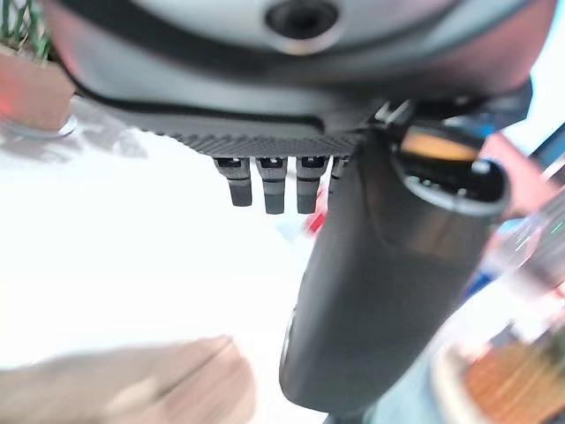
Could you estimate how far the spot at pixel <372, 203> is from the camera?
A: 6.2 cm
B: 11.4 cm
A
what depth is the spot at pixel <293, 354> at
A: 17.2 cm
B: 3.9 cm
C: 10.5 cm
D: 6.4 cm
C
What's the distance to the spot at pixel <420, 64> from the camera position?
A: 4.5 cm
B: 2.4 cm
A
